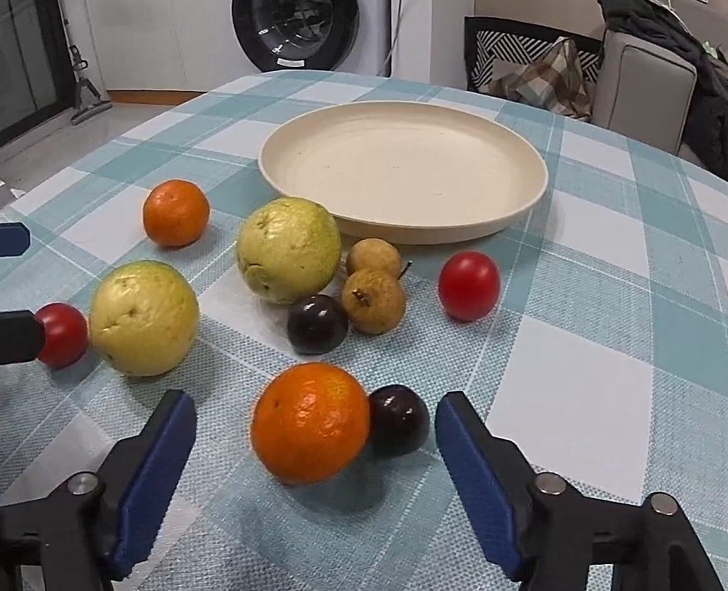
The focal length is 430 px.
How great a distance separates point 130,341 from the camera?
0.141m

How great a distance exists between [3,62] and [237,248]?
2.415 meters

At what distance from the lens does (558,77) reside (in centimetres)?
125.6

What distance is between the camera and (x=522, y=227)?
0.839ft

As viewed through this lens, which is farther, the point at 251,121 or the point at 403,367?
the point at 251,121

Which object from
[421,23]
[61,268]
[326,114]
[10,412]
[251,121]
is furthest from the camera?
[421,23]

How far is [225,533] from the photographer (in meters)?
0.124

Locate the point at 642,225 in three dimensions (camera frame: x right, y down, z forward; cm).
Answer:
(21.2, -5.1, 26.7)

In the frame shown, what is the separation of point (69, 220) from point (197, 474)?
0.244 metres

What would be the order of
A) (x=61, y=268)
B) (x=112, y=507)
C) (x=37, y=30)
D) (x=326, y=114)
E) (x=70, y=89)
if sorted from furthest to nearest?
1. (x=70, y=89)
2. (x=37, y=30)
3. (x=326, y=114)
4. (x=61, y=268)
5. (x=112, y=507)

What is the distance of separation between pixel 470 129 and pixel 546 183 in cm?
11.3

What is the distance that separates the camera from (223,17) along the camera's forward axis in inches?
52.22

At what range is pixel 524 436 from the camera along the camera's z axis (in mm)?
154

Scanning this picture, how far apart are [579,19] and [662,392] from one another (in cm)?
161.8

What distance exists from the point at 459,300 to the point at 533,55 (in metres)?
1.590

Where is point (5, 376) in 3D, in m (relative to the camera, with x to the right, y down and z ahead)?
(-0.187, 0.044, 0.161)

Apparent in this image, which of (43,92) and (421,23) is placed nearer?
(421,23)

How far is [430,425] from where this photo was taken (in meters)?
0.146

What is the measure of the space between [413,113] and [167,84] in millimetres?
1878

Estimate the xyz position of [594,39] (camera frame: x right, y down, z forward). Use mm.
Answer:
(885, -930, 1185)

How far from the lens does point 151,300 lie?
147 mm

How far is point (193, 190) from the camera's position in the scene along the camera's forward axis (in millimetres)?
228

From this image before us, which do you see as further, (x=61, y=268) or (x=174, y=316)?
(x=61, y=268)
